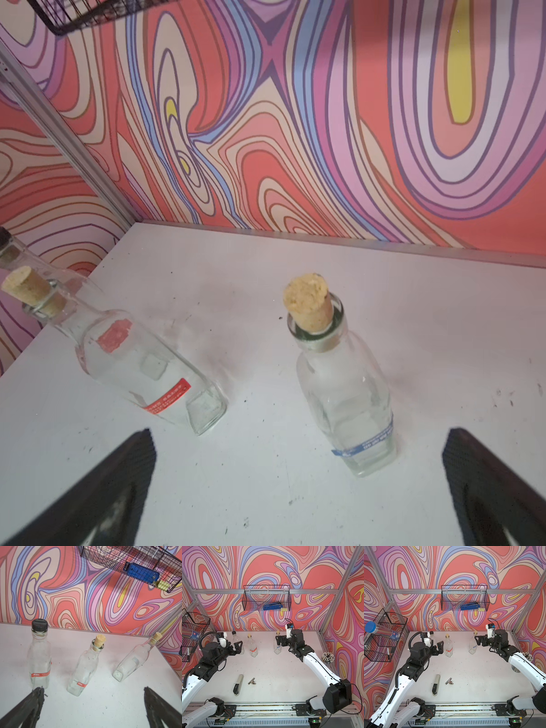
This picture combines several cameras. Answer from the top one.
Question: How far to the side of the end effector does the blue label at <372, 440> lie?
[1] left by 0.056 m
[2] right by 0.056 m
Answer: [2] right by 0.056 m

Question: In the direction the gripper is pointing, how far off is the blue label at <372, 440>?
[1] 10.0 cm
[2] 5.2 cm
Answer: [1] 10.0 cm

